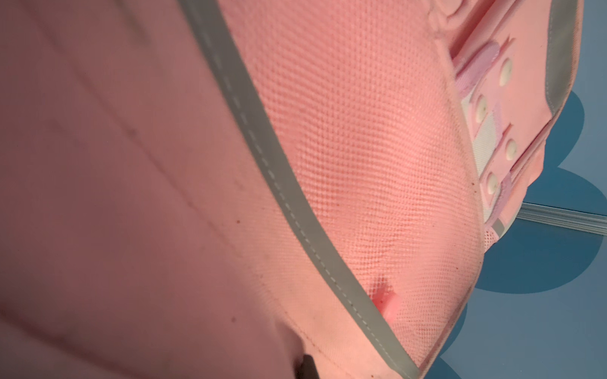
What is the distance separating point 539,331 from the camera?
588 millimetres

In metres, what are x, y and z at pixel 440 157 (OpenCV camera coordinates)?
(0.065, -0.014, 0.124)

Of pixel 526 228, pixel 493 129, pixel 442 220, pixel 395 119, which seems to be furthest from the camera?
pixel 526 228

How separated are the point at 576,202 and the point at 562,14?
2.438ft

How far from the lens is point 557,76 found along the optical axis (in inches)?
8.48

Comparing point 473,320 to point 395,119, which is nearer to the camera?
point 395,119

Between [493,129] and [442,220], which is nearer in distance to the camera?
[442,220]

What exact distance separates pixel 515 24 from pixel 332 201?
0.16m

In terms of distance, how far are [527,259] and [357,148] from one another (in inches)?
32.33

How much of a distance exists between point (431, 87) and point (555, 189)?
2.766 ft

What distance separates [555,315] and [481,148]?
68.4 centimetres

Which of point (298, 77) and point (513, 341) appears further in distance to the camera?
point (513, 341)

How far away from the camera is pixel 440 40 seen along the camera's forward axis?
0.355ft

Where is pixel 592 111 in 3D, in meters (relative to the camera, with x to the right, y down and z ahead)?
(0.563, -0.140, 0.534)

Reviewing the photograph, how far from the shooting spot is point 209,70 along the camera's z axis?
0.06 m

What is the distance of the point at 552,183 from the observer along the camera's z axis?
684mm

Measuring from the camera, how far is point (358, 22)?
0.256 ft

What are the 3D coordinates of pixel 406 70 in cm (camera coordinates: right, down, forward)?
(3.6, -3.9, 9.5)

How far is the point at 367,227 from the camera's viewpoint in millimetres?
102

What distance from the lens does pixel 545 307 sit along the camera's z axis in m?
0.60

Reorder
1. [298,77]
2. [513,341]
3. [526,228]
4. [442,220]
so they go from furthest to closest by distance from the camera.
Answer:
[526,228] → [513,341] → [442,220] → [298,77]

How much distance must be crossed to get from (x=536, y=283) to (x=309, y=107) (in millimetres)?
835

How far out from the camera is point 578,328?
0.56 metres
